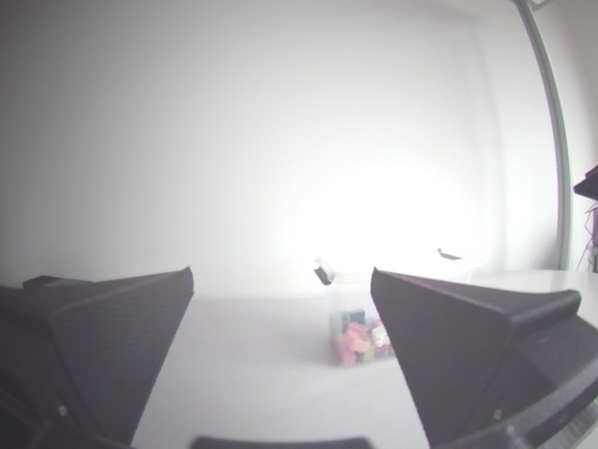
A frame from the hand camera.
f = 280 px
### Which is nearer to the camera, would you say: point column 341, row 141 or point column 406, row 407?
point column 406, row 407

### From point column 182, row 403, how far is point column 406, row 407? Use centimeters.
31.4 centimetres

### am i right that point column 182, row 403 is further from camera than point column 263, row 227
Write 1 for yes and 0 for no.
0

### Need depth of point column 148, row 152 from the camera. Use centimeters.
73.5 centimetres

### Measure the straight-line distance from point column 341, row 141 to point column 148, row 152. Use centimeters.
58.2 centimetres

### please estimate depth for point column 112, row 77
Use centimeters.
69.3 centimetres

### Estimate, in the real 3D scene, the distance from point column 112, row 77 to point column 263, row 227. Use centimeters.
71.6 centimetres

